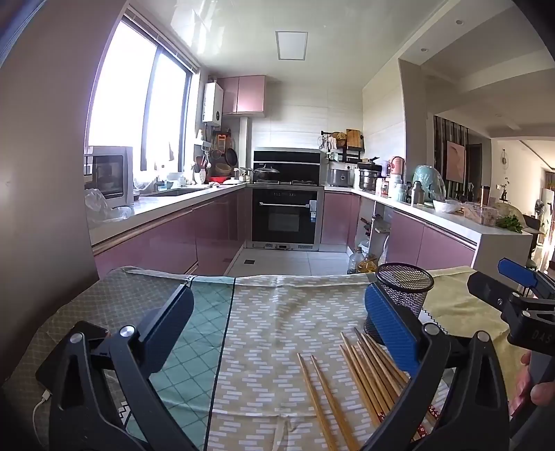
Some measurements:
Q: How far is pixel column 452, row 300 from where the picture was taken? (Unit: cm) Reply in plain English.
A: The camera is separated from pixel column 452, row 300 by 30.9 cm.
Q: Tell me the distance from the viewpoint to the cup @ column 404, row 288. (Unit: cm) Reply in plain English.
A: From the look of it, the cup @ column 404, row 288 is 21.4 cm from the camera.
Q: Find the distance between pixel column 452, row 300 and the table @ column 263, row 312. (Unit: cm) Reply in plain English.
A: The 3D distance between pixel column 452, row 300 and the table @ column 263, row 312 comes to 37.9 cm.
